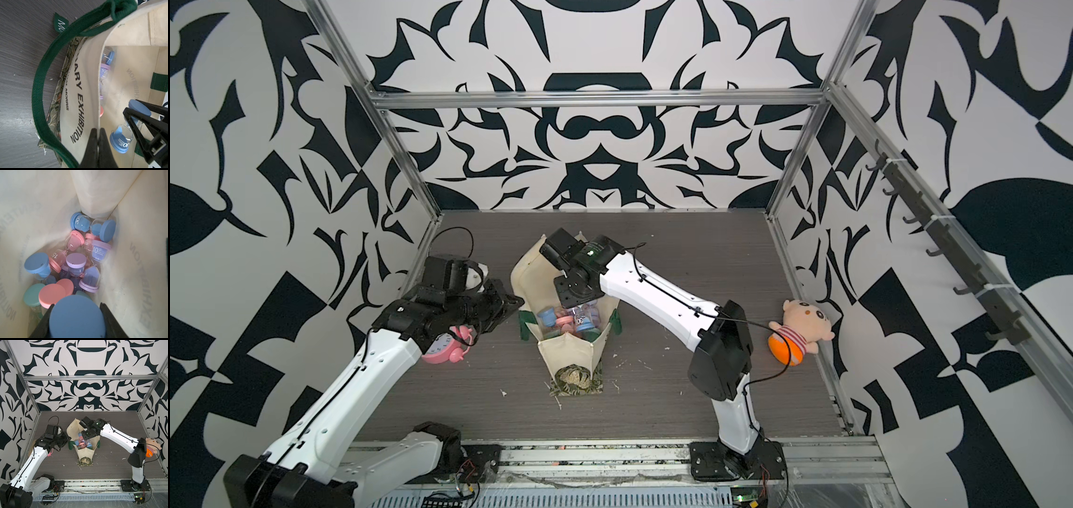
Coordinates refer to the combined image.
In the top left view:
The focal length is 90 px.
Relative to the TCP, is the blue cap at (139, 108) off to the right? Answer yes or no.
yes
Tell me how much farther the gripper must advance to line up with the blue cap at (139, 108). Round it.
7 cm
